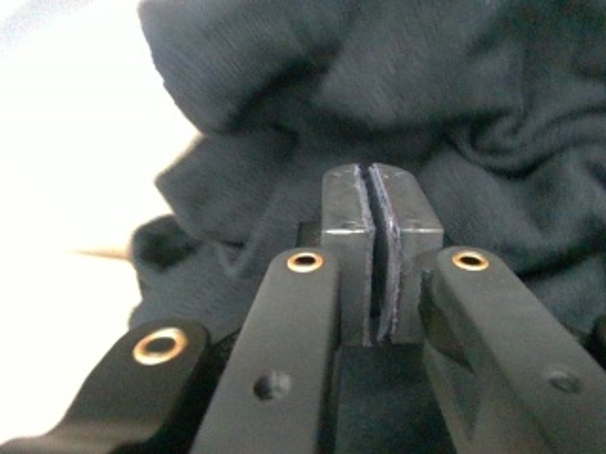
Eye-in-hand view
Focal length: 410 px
Q: Tell me the distance between the dark cloth at pixel (548, 161) and pixel (173, 74).
1: 8 centimeters
2: 4 centimeters
3: 2 centimeters
A: 1: 8 centimeters
Q: Tell me the distance between pixel (576, 173) and pixel (372, 341).
1: 3 centimeters
2: 6 centimeters
A: 2: 6 centimeters
Q: Tell me the distance between pixel (160, 267) and pixel (332, 63).
1: 3 centimeters
2: 8 centimeters
3: 5 centimeters
4: 2 centimeters
A: 2: 8 centimeters
Q: Tell me the distance between pixel (470, 229) and pixel (207, 159).
1: 7 centimeters
2: 4 centimeters
A: 1: 7 centimeters
